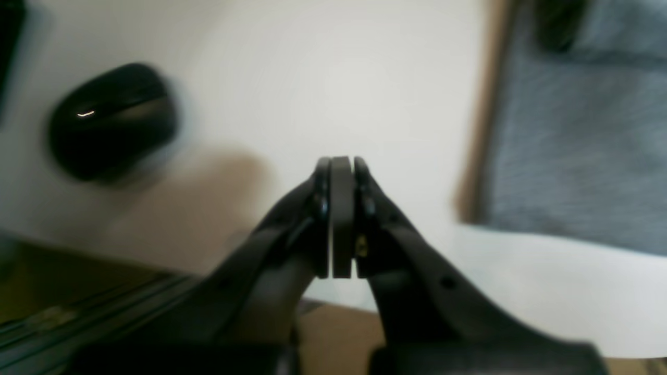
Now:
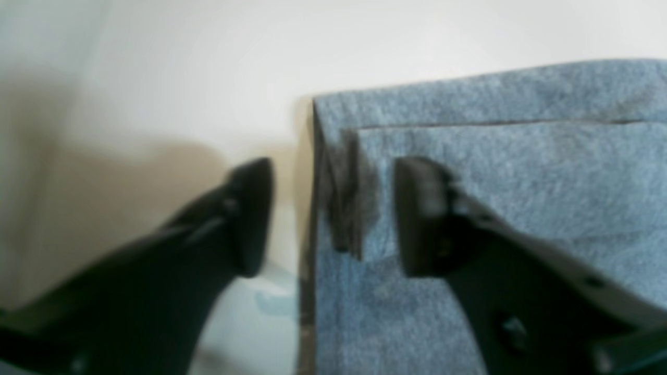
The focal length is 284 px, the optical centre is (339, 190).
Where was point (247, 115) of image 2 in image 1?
out of view
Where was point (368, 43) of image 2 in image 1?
out of view
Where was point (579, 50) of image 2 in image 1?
out of view
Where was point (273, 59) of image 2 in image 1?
out of view
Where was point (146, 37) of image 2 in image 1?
out of view
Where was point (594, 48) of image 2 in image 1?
out of view
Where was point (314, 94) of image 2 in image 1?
out of view
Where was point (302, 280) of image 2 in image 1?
[491, 69]
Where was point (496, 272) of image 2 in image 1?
on the gripper
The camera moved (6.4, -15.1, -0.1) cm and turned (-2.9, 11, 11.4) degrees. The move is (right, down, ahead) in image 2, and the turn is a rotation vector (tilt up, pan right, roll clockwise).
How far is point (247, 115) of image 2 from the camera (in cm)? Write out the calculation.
Match in image 1: out of view, so can't triangulate
Estimated depth ≈ 16.1 cm
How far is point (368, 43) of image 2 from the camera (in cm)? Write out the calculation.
Match in image 1: out of view, so can't triangulate
Estimated depth ≈ 15.4 cm
